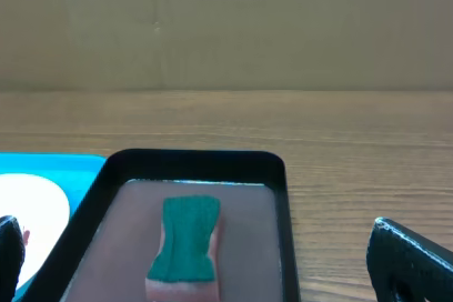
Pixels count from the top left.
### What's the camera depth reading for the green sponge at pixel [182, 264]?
approximately 10.8 inches

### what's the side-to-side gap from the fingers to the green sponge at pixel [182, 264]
0.4 inches left

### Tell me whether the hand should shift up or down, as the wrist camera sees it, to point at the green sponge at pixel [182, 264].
down

